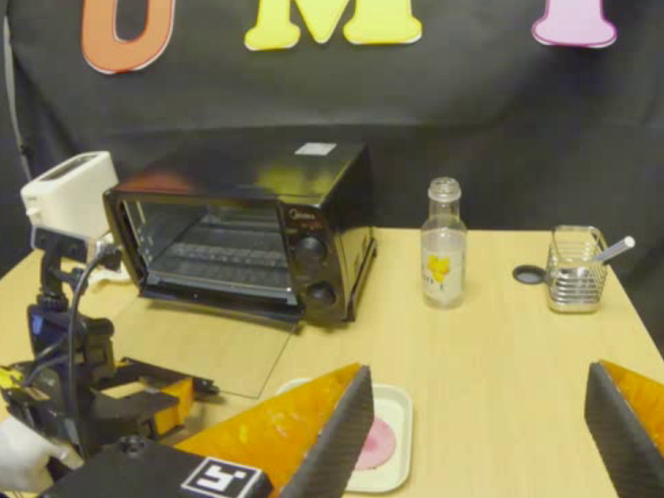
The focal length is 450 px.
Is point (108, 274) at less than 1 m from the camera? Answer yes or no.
Yes
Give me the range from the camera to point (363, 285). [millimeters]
664 mm
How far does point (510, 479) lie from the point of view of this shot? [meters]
0.329 m
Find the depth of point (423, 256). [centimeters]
56.1 cm
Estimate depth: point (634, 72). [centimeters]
58.5 cm
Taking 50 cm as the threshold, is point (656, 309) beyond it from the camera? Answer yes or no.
Yes
